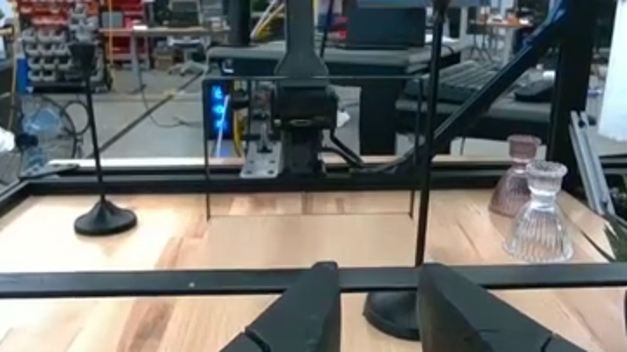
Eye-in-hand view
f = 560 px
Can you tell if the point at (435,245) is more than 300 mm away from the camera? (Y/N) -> Y
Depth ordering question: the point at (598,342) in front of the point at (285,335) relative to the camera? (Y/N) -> N
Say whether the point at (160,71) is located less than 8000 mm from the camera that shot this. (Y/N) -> Y
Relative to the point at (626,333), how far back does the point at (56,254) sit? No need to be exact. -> Approx. 82 mm
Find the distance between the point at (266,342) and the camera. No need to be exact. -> Approx. 72 mm
